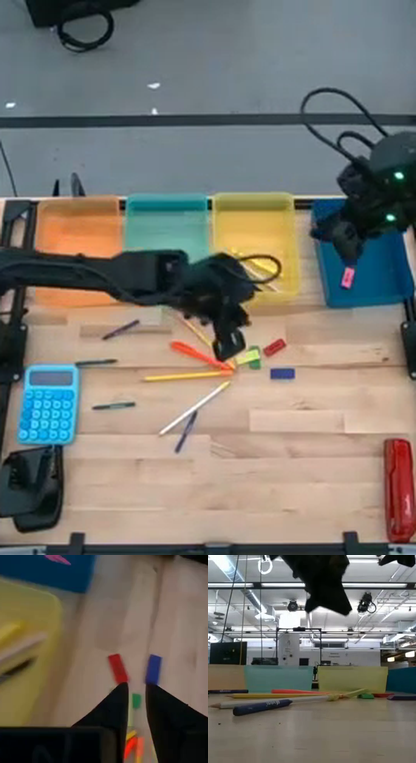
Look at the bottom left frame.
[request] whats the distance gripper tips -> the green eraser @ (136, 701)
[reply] 18.1 cm
